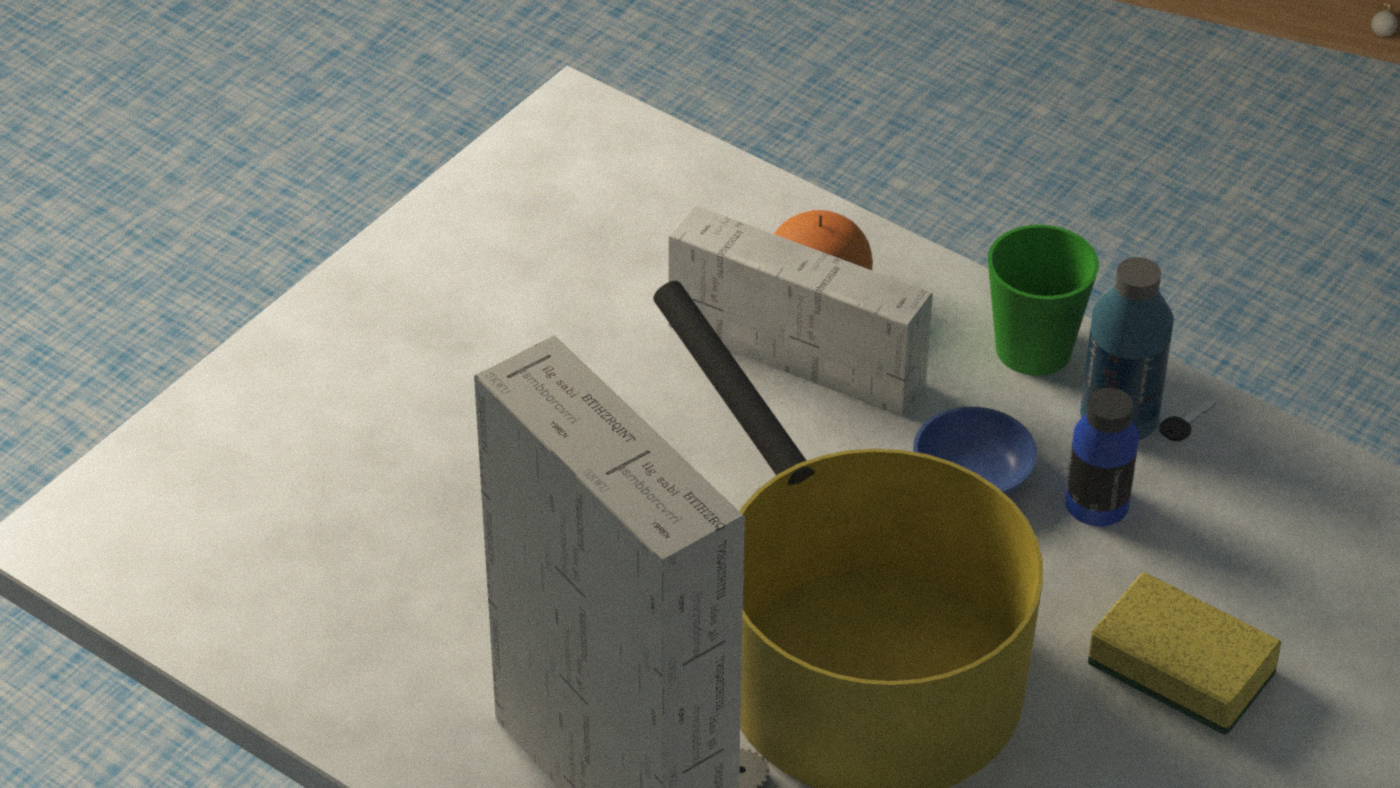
- Estimate the distance between the camera and the sponge @ (1184, 653). Use feet. No need to be exact.
- The camera is 7 feet from the sponge @ (1184, 653).
- Is the cup @ (1039, 295) less than 10 feet from the camera? (Y/N)
- Y
- Between the point at (429, 400) and the point at (1112, 276), which is further from where the shot was taken?
- I'd go with the point at (1112, 276).
- distance camera the box @ (805, 309)
Use feet. No need to be exact.
- Roughly 7 feet from the viewpoint.
- How far is the cup @ (1039, 295) located from the point at (835, 639), in feet? No need to be exact.
- approx 1 foot
- Please tell me the depth of the point at (769, 281) as seen from the camera. Use feet. No need to be exact.
- That's 7 feet.
- Camera distance of the point at (1184, 607), in feet? No need to be exact.
- The camera is 7 feet from the point at (1184, 607).
